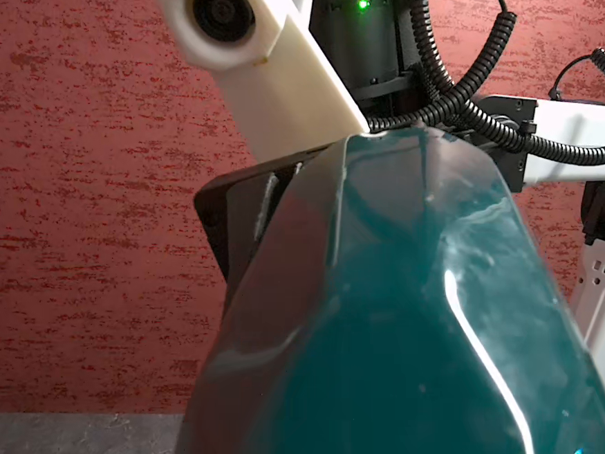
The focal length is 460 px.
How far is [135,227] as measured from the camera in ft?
2.339

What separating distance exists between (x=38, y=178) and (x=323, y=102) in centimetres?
63.2

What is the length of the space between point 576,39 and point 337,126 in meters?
0.659

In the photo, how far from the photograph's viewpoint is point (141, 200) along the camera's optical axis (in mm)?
704

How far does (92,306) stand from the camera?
0.739 metres

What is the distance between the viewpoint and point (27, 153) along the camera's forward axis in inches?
27.03

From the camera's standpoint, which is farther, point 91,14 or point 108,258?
point 108,258

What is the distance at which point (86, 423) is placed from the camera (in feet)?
2.249

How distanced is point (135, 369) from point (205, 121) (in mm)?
376

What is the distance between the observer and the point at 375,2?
0.766ft

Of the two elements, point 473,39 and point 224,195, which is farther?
point 473,39

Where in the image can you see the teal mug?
(393,397)

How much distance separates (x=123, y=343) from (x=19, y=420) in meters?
0.150

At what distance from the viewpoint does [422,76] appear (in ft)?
0.834

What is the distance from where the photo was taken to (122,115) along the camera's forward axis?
0.677 m

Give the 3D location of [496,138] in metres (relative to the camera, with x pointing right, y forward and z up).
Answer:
(0.115, 0.262, 0.049)

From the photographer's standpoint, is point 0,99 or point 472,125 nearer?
point 472,125

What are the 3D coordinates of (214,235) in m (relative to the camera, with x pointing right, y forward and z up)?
(-0.035, 0.202, -0.004)
